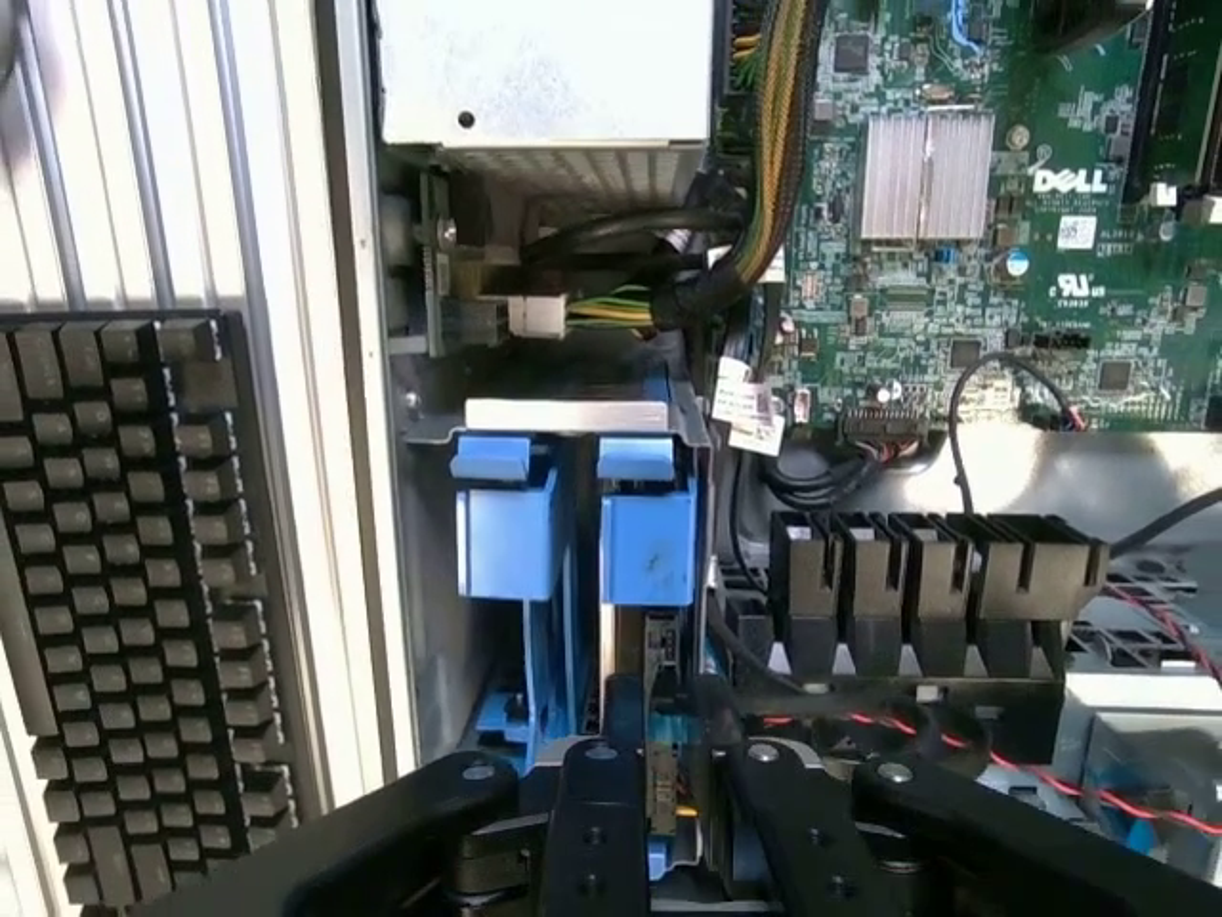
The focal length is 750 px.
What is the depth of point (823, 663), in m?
0.239
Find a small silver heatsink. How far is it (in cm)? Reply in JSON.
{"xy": [927, 161], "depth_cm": 26.7}
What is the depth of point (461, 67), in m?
0.140
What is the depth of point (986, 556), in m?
0.234
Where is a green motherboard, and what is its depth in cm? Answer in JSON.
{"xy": [1083, 281], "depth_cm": 28.2}
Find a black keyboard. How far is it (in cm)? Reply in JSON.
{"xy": [146, 629], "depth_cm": 33.0}
